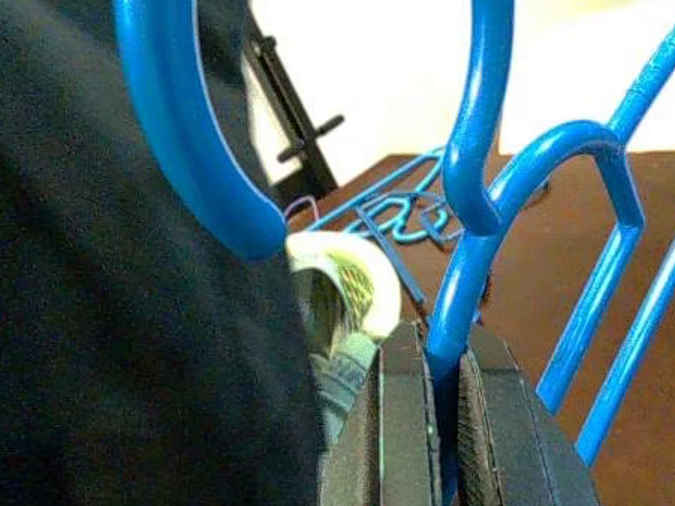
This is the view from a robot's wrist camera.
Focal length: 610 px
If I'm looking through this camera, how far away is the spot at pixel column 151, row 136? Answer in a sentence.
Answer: The distance between the lens and the spot at pixel column 151, row 136 is 2.7 inches.
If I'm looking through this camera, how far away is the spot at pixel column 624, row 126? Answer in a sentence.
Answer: The distance between the lens and the spot at pixel column 624, row 126 is 4.6 inches.
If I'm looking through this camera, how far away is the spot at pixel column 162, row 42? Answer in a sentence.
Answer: The distance between the lens and the spot at pixel column 162, row 42 is 2.6 inches.
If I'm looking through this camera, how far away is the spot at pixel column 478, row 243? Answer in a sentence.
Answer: The distance between the lens and the spot at pixel column 478, row 243 is 3.7 inches.
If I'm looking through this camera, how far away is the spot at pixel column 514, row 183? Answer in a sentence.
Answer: The distance between the lens and the spot at pixel column 514, row 183 is 3.8 inches.
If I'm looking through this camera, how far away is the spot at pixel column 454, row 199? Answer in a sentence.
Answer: The distance between the lens and the spot at pixel column 454, row 199 is 3.7 inches.
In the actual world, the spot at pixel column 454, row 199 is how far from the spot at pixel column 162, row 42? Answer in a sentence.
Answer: Measured point to point, the spot at pixel column 454, row 199 and the spot at pixel column 162, row 42 are 1.9 inches apart.
